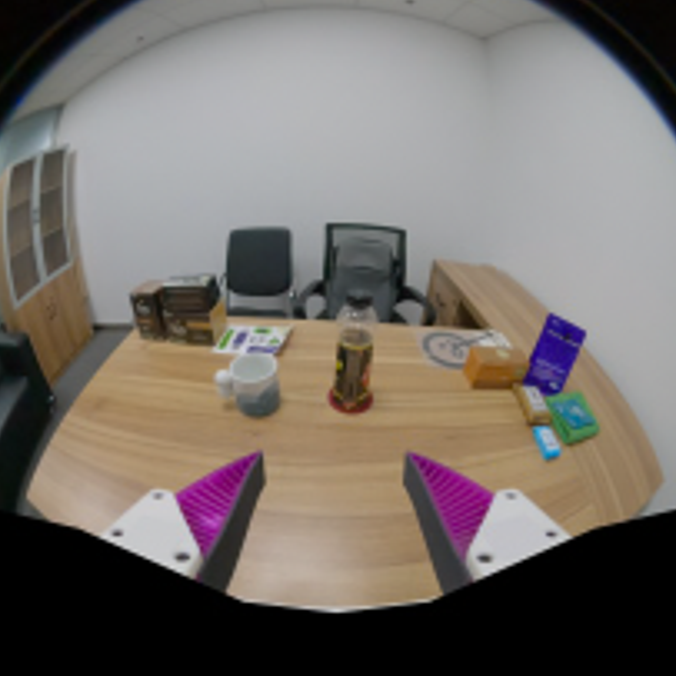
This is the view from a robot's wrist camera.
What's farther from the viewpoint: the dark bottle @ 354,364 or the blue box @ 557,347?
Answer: The blue box.
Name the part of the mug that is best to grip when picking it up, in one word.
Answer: Handle
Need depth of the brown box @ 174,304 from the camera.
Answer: 64.5 cm.
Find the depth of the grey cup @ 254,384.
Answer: 47.4 cm.
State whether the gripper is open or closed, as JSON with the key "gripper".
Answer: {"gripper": "open"}
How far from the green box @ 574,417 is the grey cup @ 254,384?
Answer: 70.1 cm.
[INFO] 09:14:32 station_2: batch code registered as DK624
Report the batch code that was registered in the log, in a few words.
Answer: Batch code DK624
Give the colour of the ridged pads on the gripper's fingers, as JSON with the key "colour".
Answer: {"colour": "magenta"}
